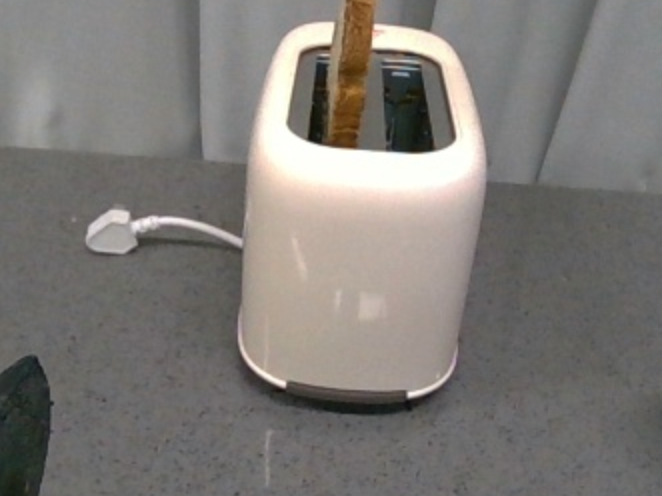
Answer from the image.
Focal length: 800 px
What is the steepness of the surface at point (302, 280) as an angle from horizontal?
89 degrees
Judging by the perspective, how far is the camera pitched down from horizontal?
34 degrees
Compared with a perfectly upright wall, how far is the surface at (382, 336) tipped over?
1 degree
